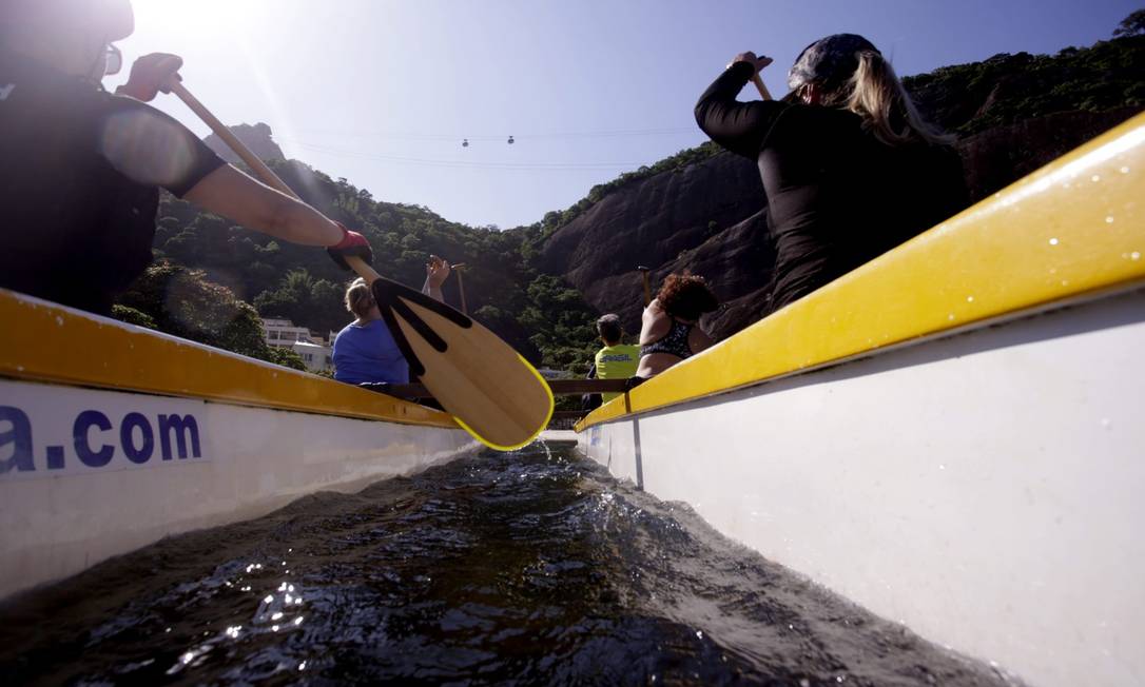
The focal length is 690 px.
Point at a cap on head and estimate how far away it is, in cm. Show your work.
Position in the image: (828, 61)
Endpoints: (788, 80), (869, 41)
Apparent size = √((869 − 788)² + (80 − 41)²) = 90 px
Physical size ≈ 21.0 cm
Depth = focal length × physical size ÷ apparent size = 690 × 21.0 ÷ 90 = 161.0 cm
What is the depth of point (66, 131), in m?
1.282
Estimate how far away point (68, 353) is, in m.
1.102
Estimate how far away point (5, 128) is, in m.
1.226
